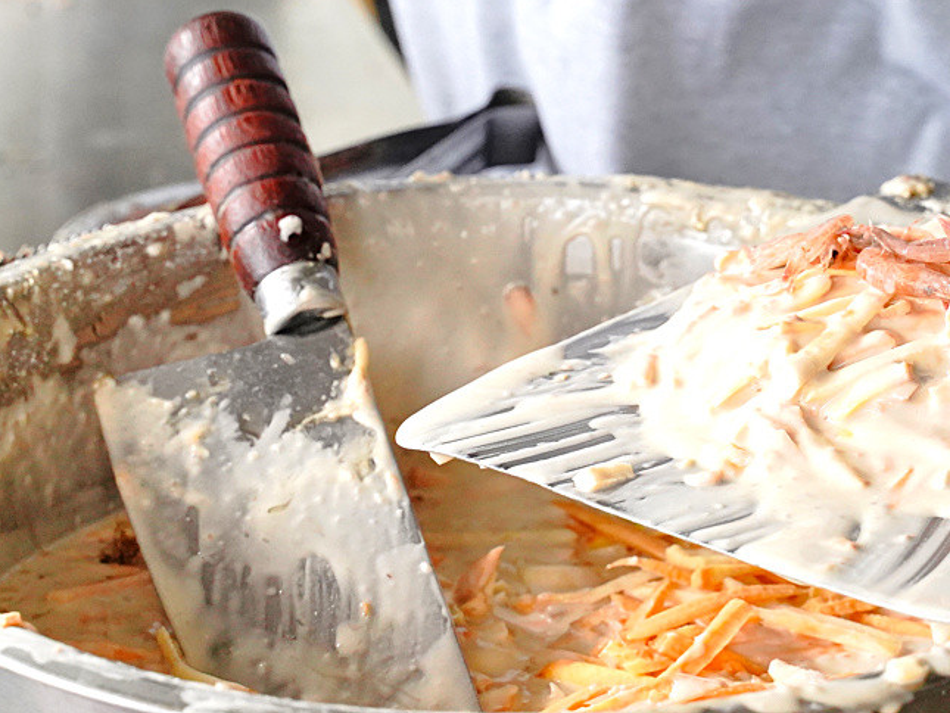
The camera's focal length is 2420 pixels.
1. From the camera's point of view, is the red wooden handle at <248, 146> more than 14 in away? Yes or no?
Yes
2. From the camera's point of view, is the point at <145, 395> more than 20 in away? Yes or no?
Yes
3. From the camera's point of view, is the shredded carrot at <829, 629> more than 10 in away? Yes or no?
Yes
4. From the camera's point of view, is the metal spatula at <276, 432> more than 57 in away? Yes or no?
No
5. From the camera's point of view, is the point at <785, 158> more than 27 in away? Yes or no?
Yes
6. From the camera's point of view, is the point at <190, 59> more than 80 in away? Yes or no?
No
